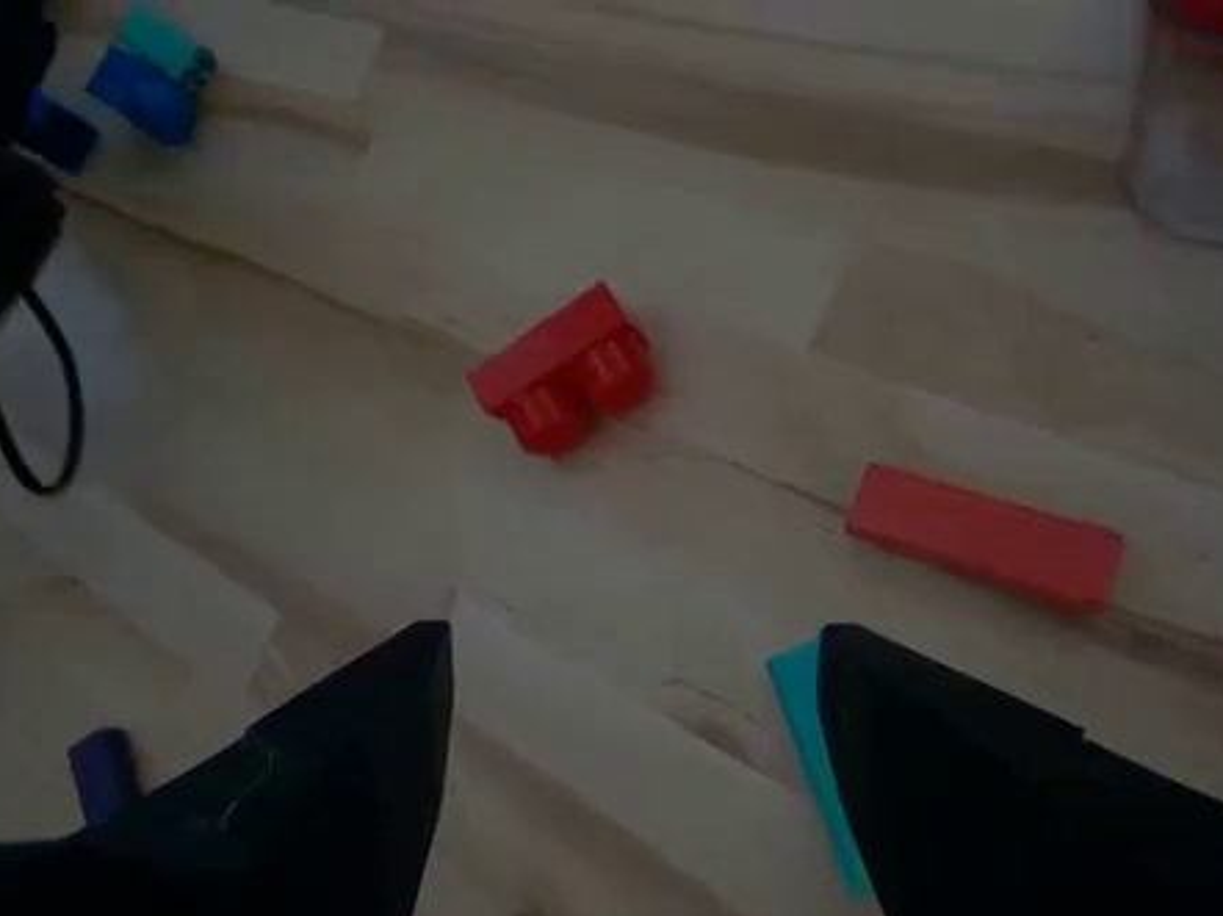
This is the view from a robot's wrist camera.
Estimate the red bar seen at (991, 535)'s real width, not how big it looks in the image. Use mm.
around 26 mm
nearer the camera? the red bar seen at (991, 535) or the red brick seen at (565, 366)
the red bar
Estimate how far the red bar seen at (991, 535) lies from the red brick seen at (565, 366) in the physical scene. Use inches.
around 6.0 in
